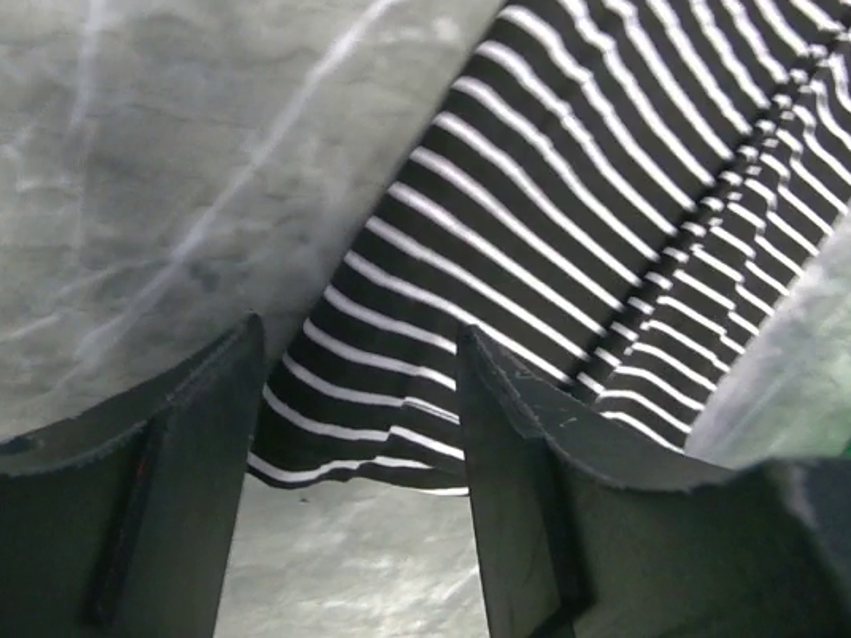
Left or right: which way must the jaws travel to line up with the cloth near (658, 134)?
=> For the cloth near (658, 134), it's right.
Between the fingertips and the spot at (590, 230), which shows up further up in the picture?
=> The spot at (590, 230) is further up in the picture.
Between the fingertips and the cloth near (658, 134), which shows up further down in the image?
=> The fingertips are further down in the image.
